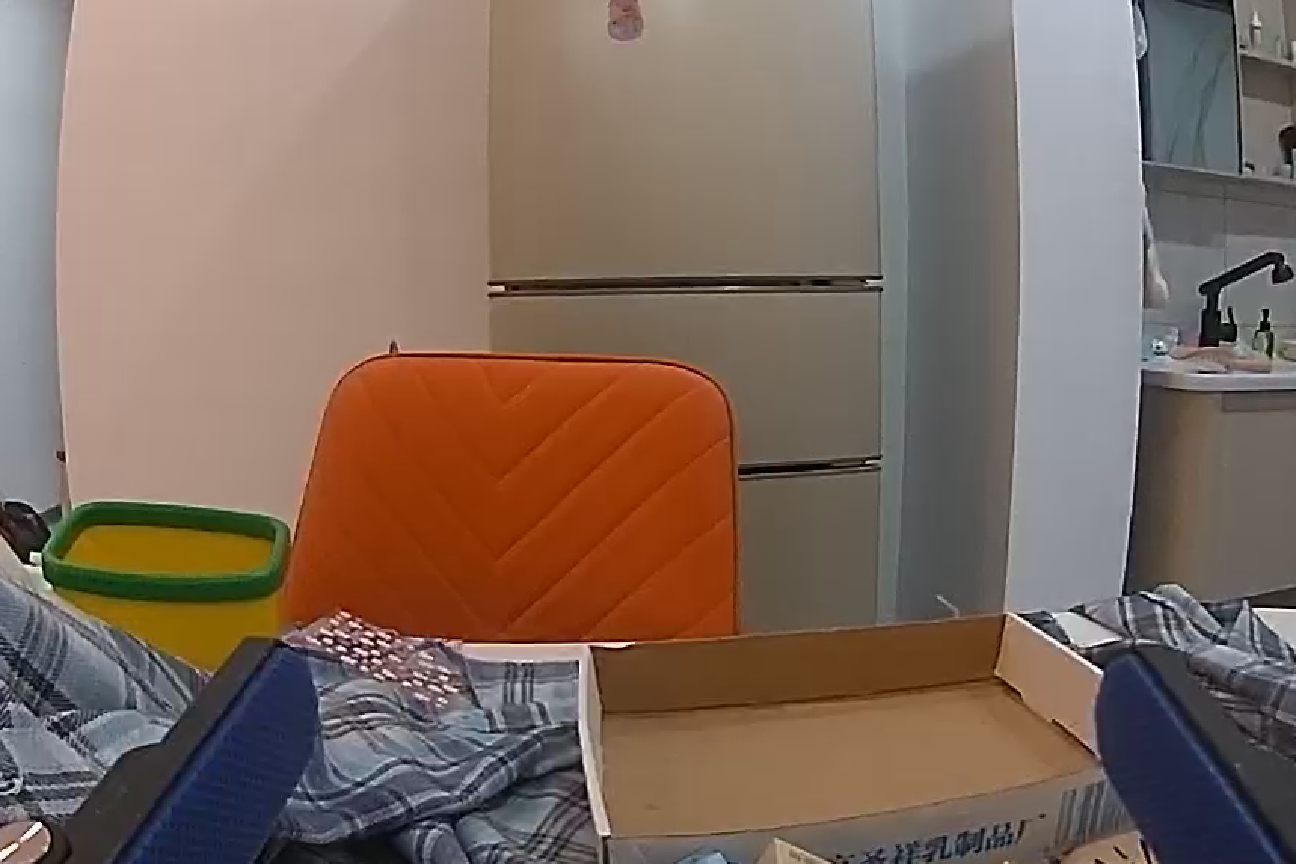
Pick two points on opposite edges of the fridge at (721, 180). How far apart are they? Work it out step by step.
True size ≈ 50.6 cm
Edge pixels: (491, 183), (877, 179)
Size in pixels = √((877 - 491)² + (183 - 179)²) = 386 px
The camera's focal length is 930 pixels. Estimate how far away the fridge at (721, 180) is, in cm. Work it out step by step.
Distance from the camera = focal length · true size / size in pixels = 930 · 50.6 / 386 = 121.9 cm
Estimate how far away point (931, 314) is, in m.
1.65
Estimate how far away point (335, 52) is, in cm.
153.4
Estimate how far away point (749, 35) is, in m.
1.16
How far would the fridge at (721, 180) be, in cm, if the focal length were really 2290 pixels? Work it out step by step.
Distance from the camera = focal length · true size / size in pixels = 2290 · 50.6 / 386 = 300.2 cm
